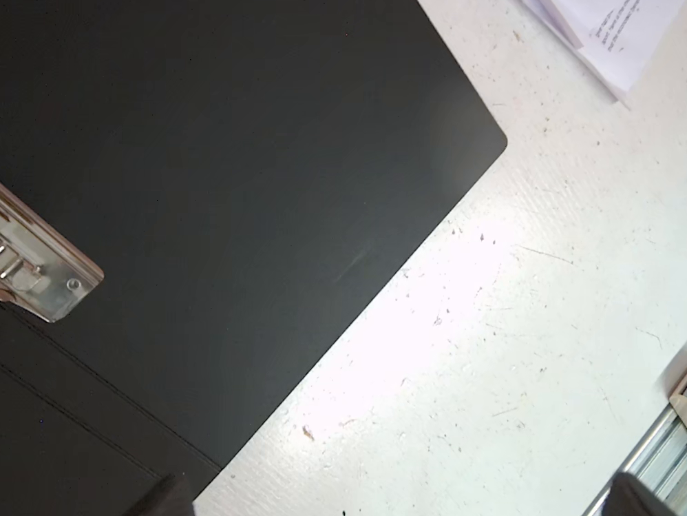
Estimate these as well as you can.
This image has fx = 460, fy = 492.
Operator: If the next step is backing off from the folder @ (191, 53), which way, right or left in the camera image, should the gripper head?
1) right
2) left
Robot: 1) right
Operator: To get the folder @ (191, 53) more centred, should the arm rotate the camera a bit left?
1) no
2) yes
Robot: 2) yes
